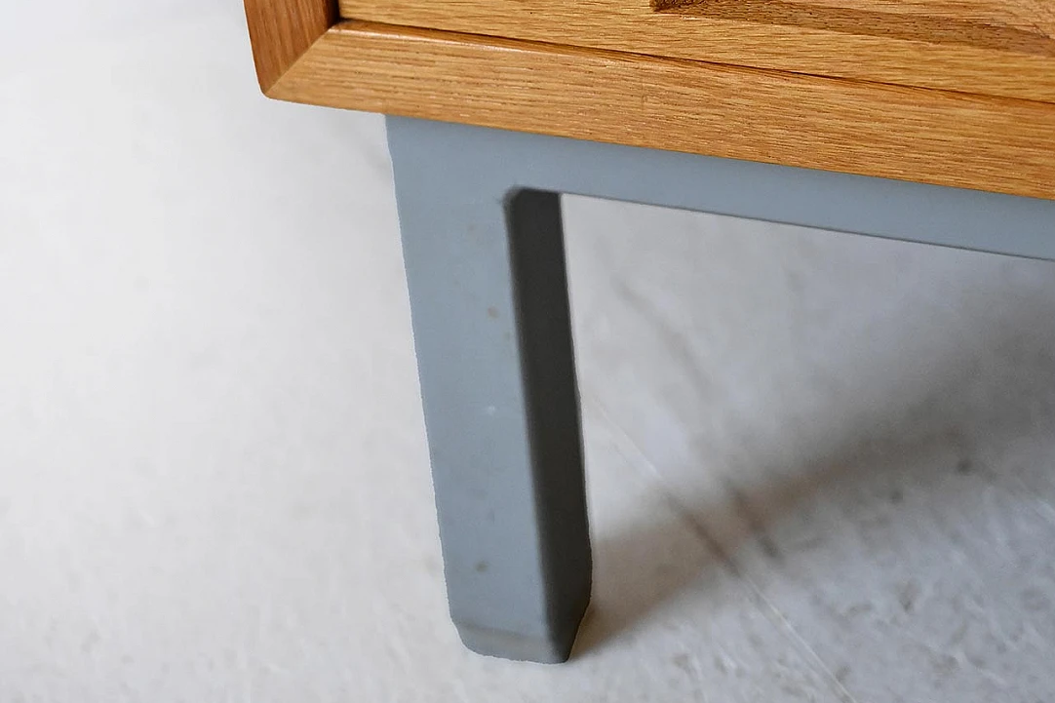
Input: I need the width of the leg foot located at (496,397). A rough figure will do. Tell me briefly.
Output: About 4 centimeters, judging by the image.
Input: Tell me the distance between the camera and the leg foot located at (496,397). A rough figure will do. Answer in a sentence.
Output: It's about 72 centimeters away.
